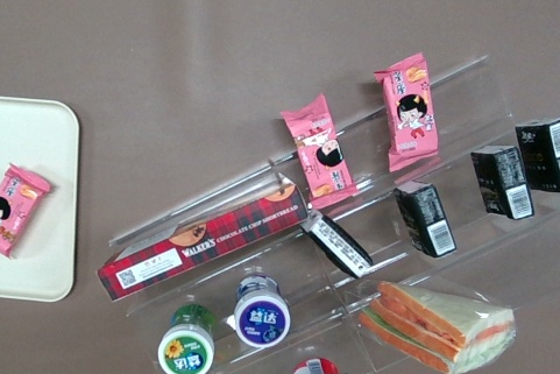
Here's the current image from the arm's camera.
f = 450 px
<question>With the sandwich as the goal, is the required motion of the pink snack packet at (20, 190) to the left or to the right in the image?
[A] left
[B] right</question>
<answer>[B] right</answer>
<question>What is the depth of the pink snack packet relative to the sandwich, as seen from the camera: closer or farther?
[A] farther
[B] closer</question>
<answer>[A] farther</answer>
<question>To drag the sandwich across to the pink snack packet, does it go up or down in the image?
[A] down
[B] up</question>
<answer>[B] up</answer>
